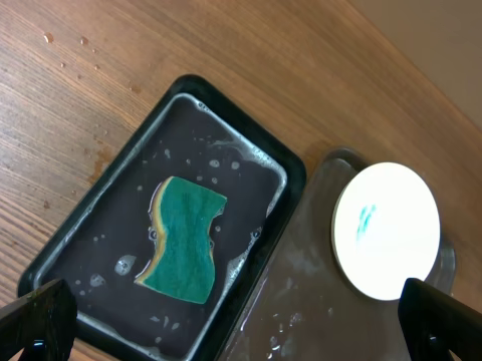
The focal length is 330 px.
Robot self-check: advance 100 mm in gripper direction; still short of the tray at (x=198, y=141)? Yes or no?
yes
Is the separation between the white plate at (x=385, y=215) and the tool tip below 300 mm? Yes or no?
no
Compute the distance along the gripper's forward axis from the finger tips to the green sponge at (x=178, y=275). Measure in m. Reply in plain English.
Depth-wise, along the approach, the green sponge at (x=178, y=275) lies in front of the fingers by 0.194 m.
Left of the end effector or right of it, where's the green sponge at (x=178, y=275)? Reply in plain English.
From the hand's current position, the green sponge at (x=178, y=275) is to the left.
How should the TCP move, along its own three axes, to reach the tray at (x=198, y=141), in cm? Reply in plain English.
In the end effector's own frame, reaching the tray at (x=198, y=141) takes a move of 4.5 cm left, 5.2 cm down and 28.6 cm forward.
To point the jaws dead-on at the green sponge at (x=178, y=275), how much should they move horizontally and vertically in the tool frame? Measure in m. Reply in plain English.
To line the gripper up with the green sponge at (x=178, y=275) in its own frame, it should move 0.062 m left and 0.168 m down.
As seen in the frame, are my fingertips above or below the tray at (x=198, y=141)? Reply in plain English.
In the frame, the fingertips are below the tray at (x=198, y=141).
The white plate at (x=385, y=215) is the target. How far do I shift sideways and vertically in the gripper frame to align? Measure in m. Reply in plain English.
The alignment correction needed for the white plate at (x=385, y=215) in the gripper frame is 0.212 m right and 0.177 m down.
